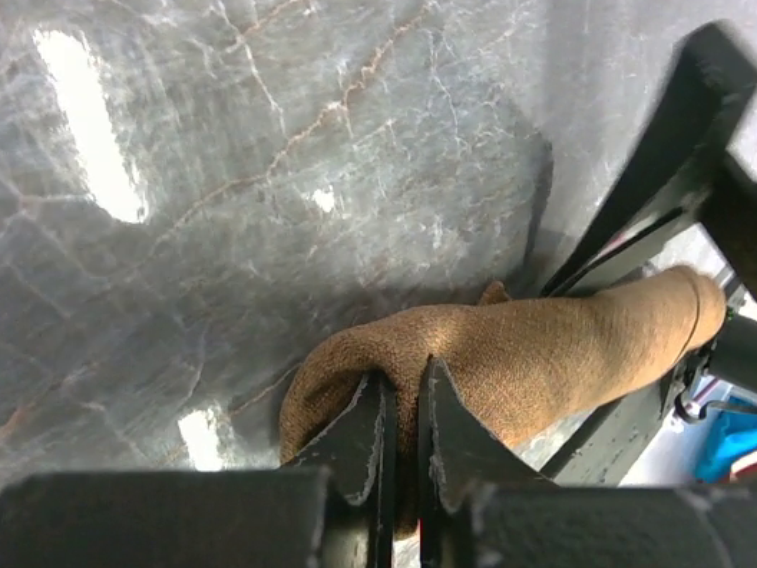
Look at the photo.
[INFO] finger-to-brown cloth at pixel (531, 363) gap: 44 mm
